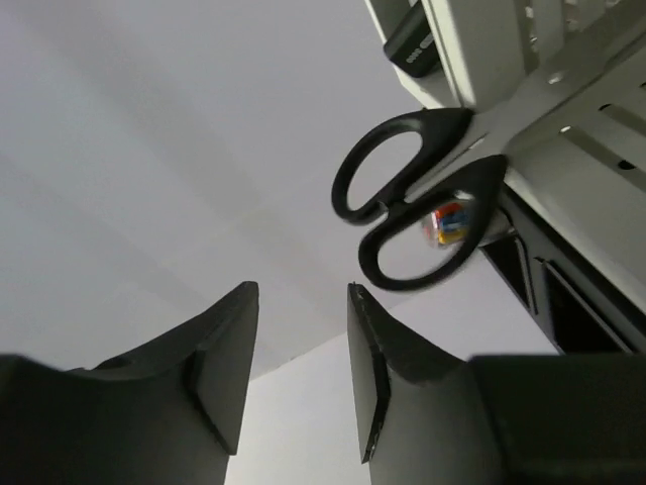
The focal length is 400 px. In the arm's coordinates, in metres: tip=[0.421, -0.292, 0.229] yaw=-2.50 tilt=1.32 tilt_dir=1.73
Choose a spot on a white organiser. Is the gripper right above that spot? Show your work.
White organiser: at (585, 163)
Going straight down, the gripper lands at: (483, 198)
Error right in the image ≈ -0.002 m
Error up in the image ≈ 0.014 m
Image right, in the arm's axes = (cos(yaw), sin(yaw)) = (cos(-2.50), sin(-2.50)) = (-0.801, -0.598)
Image up, in the arm's axes = (-sin(yaw), cos(yaw)) = (0.598, -0.801)
Move = error right * image right + error up * image up = -0.002 * (-0.801, -0.598) + 0.014 * (0.598, -0.801) = (0.010, -0.010) m
Target = tip + move = (0.421, -0.292) + (0.010, -0.010) = (0.431, -0.302) m
Distance to move = sqrt(0.010^2 + (-0.010)^2) = 0.014 m
Lined up (within 0.02 m)? 0.014 < 0.02, so yes
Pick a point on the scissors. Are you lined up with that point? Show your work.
Scissors: at (444, 130)
Going straight down, the gripper lands at: (483, 198)
Error right in the image ≈ -0.026 m
Error up in the image ≈ -0.013 m, ignoring height (the point only appears above the landing spot because of the viewpoint)
Image right, in the arm's axes = (cos(yaw), sin(yaw)) = (cos(-2.50), sin(-2.50)) = (-0.801, -0.598)
Image up, in the arm's axes = (-sin(yaw), cos(yaw)) = (0.598, -0.801)
Move = error right * image right + error up * image up = -0.026 * (-0.801, -0.598) + (-0.013) * (0.598, -0.801) = (0.013, 0.026) m
Target = tip + move = (0.421, -0.292) + (0.013, 0.026) = (0.434, -0.266) m
Distance to move = sqrt(0.013^2 + 0.026^2) = 0.029 m
Lined up (within 0.02 m)? 0.029 >= 0.02, so no
